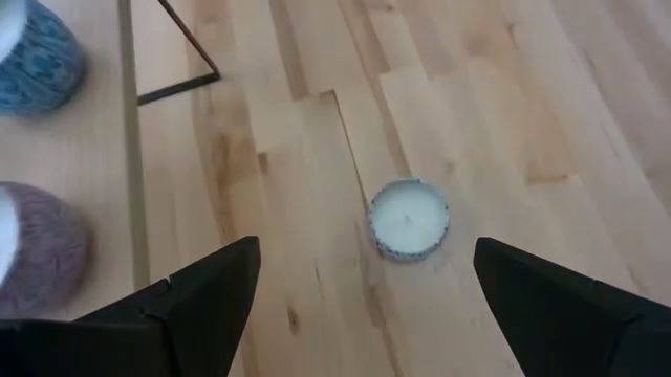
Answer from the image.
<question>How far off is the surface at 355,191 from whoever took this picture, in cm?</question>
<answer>It's roughly 30.3 centimeters from the lens.</answer>
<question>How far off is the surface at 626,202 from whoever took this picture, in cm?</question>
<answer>It's roughly 27.0 centimeters from the lens.</answer>
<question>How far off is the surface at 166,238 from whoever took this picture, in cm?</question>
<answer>It's roughly 31.5 centimeters from the lens.</answer>
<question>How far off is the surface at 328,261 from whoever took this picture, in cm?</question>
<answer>It's roughly 29.0 centimeters from the lens.</answer>
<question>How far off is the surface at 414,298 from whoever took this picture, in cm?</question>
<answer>It's roughly 27.3 centimeters from the lens.</answer>
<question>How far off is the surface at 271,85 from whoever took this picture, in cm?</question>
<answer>It's roughly 34.5 centimeters from the lens.</answer>
